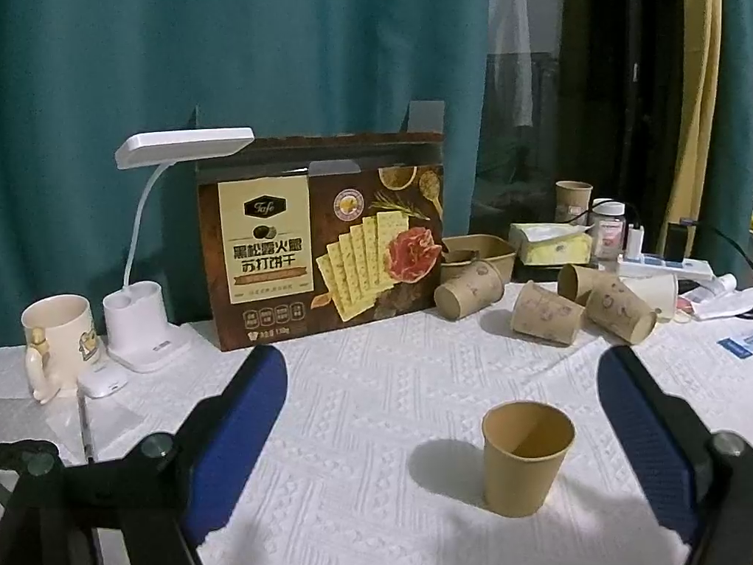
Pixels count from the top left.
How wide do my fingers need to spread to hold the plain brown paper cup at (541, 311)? 0.059 meters.
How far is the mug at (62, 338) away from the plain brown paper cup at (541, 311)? 0.583 meters.
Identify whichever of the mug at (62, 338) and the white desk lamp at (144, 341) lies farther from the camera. The white desk lamp.
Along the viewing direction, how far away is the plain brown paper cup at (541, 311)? 0.563 meters.
